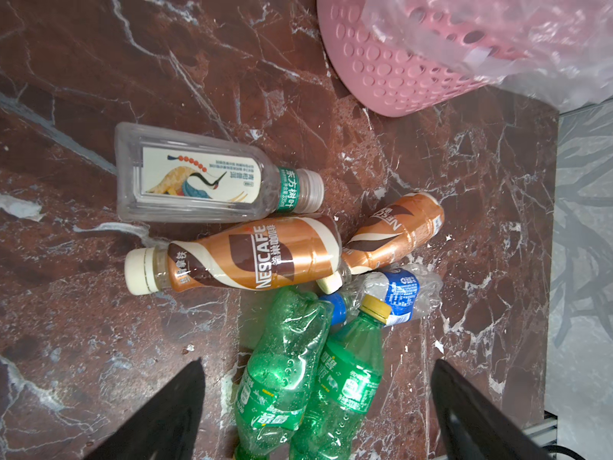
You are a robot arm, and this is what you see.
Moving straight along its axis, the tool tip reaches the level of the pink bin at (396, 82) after 24.7 centimetres.
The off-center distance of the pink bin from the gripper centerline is 8.7 centimetres right.
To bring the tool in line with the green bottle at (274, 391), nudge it left.
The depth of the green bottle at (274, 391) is 20.5 centimetres.
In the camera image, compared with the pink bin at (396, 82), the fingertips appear lower.
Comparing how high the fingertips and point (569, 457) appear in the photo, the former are higher.
